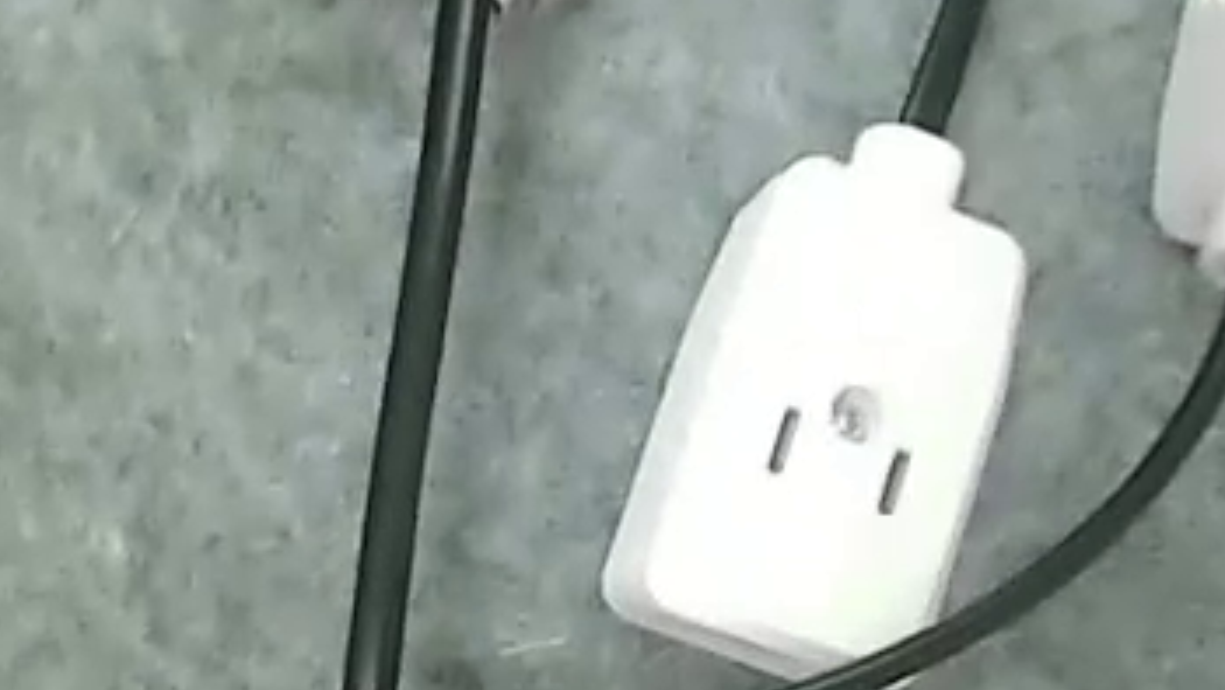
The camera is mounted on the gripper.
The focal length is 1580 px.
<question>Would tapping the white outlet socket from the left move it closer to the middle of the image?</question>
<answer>no</answer>
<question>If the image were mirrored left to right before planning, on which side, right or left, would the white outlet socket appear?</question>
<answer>left</answer>
